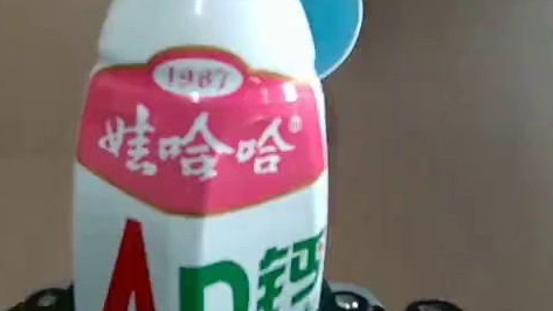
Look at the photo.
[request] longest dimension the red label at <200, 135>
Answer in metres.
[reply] 0.046
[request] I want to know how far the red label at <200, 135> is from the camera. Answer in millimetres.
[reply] 75
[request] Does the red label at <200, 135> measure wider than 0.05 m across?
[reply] No
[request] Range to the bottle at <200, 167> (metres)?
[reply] 0.075
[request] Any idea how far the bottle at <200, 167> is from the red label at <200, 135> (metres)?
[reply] 0.005
